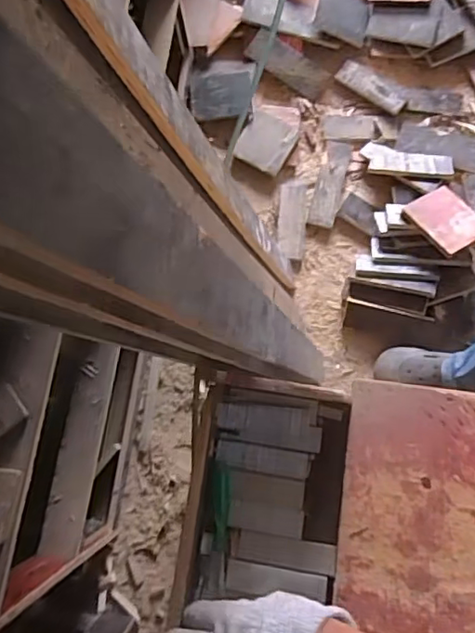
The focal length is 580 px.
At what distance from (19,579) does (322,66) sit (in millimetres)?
1249

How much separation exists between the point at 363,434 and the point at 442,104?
3.505 feet

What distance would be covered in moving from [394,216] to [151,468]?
0.757 m

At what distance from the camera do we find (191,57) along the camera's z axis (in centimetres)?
142.5

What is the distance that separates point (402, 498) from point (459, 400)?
0.121 meters

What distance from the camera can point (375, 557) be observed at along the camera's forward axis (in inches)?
24.94

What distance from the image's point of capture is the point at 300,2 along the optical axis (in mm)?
1374

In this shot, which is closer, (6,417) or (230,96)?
(6,417)

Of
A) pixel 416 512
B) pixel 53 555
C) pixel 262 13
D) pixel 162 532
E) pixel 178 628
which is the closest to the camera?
pixel 178 628

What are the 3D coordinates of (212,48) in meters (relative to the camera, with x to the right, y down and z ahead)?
(-0.063, -0.686, 1.413)

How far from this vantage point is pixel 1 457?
72.9cm

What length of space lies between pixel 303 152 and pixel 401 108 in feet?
0.901

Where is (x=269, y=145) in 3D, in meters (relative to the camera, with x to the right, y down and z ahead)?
(0.079, -0.423, 1.379)

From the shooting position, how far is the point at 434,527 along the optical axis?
0.632m

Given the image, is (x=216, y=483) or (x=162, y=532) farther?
(x=162, y=532)

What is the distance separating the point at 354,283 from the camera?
1.278 m

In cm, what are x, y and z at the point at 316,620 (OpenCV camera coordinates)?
(6.7, 24.8, 51.8)

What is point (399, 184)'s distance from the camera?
1.332m

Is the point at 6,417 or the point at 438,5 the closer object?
the point at 6,417

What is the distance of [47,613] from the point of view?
1246 millimetres

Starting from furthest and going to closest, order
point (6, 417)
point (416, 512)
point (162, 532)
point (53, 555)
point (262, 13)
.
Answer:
1. point (262, 13)
2. point (162, 532)
3. point (53, 555)
4. point (6, 417)
5. point (416, 512)

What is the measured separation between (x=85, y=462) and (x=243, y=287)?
0.623 metres

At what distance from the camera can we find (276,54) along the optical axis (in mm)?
1403
